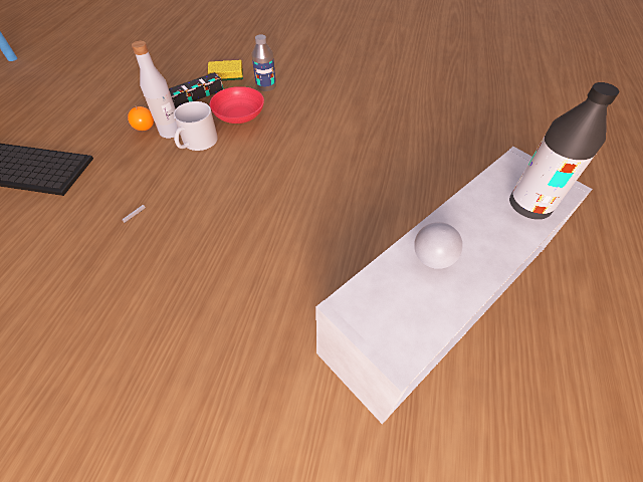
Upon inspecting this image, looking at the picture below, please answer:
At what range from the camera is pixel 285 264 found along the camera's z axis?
2.554ft

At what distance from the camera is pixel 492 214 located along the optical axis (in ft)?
2.069

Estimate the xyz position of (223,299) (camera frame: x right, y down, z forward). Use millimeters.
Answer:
(-186, 112, 730)

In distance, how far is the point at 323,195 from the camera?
0.895m

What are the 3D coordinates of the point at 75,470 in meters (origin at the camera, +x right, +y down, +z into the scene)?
(-0.358, 0.335, 0.561)

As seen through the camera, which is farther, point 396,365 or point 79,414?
point 79,414

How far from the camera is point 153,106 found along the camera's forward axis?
942 mm

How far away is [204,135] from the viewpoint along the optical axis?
0.958 m

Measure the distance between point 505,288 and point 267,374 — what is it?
1.536 feet

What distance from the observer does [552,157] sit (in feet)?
1.771

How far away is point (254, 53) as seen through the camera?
1.071 metres

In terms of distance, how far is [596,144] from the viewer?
1.662 ft

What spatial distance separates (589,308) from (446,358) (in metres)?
0.304

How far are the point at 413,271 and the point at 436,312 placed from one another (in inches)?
2.74

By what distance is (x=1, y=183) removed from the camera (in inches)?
35.15

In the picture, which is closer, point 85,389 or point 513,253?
point 513,253

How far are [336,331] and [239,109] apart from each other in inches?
31.10

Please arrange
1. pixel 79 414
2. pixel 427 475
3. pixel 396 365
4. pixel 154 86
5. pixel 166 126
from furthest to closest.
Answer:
pixel 166 126 > pixel 154 86 > pixel 79 414 > pixel 427 475 > pixel 396 365

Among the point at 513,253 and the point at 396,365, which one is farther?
the point at 513,253

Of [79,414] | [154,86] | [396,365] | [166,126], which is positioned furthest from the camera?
[166,126]

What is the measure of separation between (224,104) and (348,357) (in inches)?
32.71

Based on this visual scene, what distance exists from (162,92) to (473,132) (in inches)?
31.66

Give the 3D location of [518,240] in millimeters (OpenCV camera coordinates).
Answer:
(308, -1, 599)
